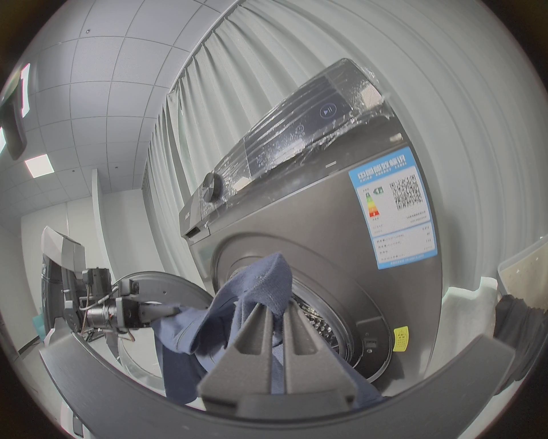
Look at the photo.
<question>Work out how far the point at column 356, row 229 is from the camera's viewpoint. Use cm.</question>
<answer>14.6</answer>
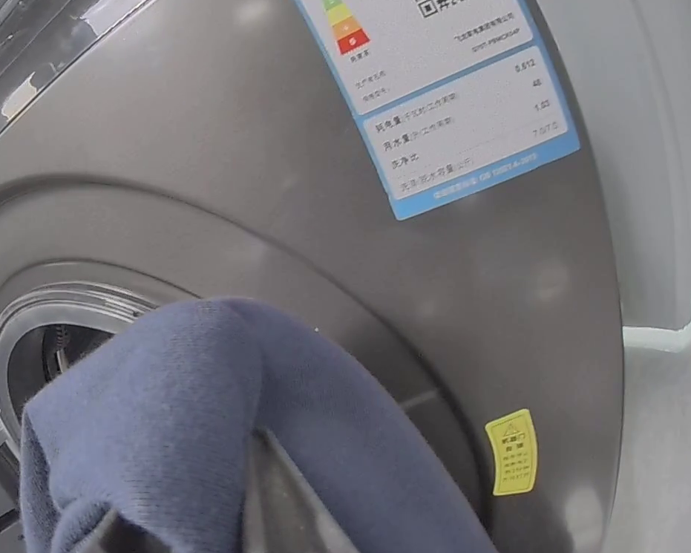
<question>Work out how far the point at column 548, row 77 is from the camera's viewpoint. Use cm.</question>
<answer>11.2</answer>
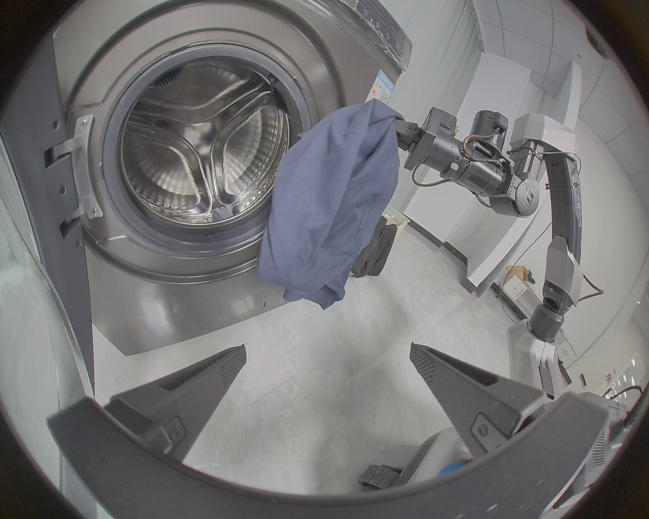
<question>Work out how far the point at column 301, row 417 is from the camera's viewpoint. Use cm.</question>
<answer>35.4</answer>
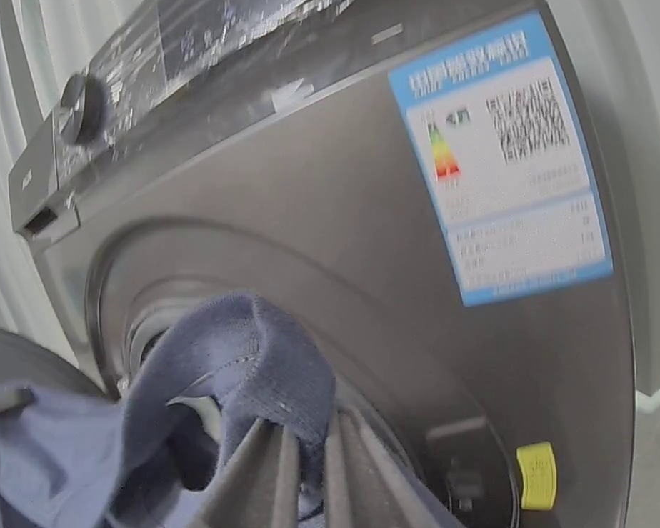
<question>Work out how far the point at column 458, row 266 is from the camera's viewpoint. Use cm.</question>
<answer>16.3</answer>
